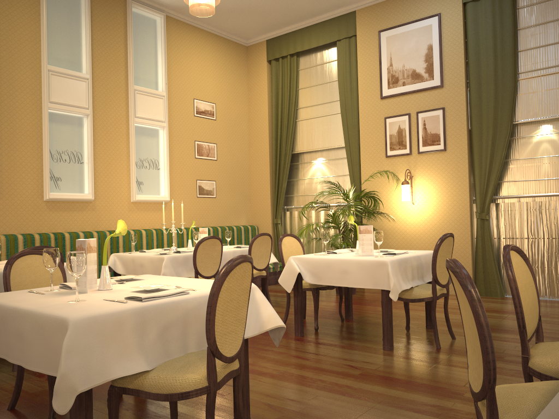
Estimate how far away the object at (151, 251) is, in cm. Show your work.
Endpoints: (139, 252), (167, 251)
Actual size ≈ 35.1 cm
Size in pixels = sqrt((167 - 139)^2 + (252 - 251)^2) = 28 px
Focal length ≈ 480 px
Distance = focal length * actual size / size in pixels = 480 * 35.1 / 28 = 601.7 cm
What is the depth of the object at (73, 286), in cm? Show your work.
Endpoints: (59, 285), (119, 283)
Actual size ≈ 34.3 cm
Size in pixels = sqrt((119 - 59)^2 + (285 - 283)^2) = 60 px
Distance = focal length * actual size / size in pixels = 480 * 34.3 / 60 = 274.4 cm
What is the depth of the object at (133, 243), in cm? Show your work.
Endpoints: (133, 232), (133, 252)
Actual size ≈ 24.7 cm
Size in pixels = 252 - 232 = 20 px
Distance = focal length * actual size / size in pixels = 480 * 24.7 / 20 = 592.8 cm
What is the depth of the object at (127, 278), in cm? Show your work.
Endpoints: (111, 278), (144, 279)
Actual size ≈ 20.3 cm
Size in pixels = sqrt((144 - 111)^2 + (279 - 278)^2) = 33 px
Distance = focal length * actual size / size in pixels = 480 * 20.3 / 33 = 295.3 cm
